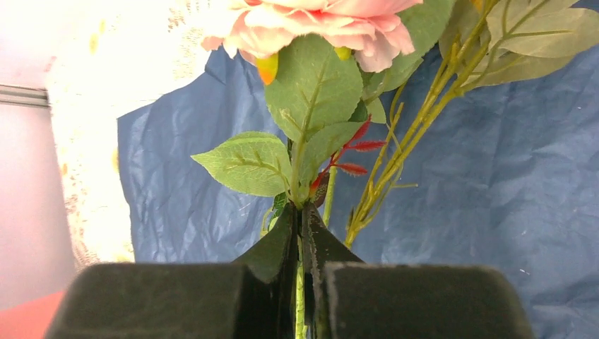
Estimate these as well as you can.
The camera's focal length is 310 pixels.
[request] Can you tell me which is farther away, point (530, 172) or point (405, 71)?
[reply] Point (530, 172).
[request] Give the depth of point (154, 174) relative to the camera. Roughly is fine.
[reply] Approximately 373mm.
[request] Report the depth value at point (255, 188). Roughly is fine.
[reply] Approximately 134mm.
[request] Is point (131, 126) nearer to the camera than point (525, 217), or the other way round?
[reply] Point (525, 217).
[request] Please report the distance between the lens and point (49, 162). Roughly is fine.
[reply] Approximately 629mm.
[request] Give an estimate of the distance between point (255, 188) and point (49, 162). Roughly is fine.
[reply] Approximately 709mm.
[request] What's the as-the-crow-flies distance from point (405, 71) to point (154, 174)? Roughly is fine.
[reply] Approximately 335mm.
